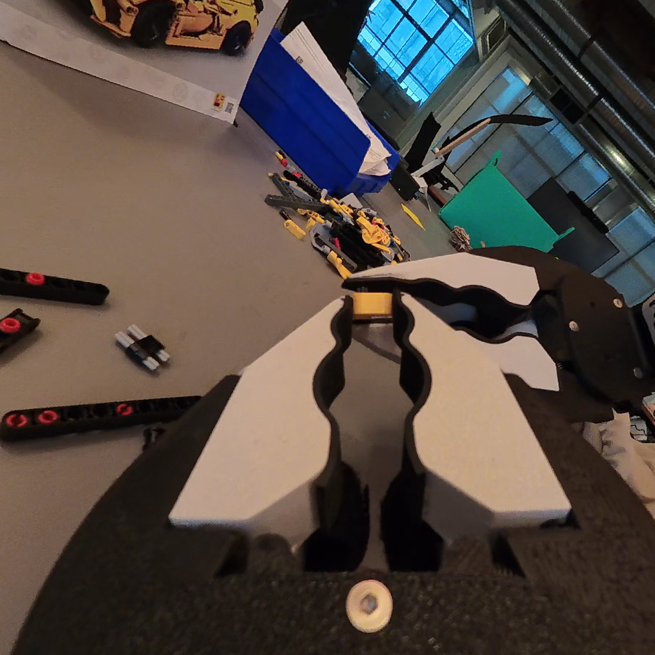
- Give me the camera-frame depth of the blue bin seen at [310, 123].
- It's roughly 56.9 centimetres from the lens.
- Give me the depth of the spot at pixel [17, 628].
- It's roughly 11.5 centimetres from the lens.
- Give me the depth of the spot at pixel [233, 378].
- It's roughly 9.7 centimetres from the lens.
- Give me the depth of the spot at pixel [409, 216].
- It's roughly 99.8 centimetres from the lens.
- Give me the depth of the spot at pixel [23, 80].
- It's roughly 29.2 centimetres from the lens.
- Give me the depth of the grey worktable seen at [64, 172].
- It's roughly 25.6 centimetres from the lens.
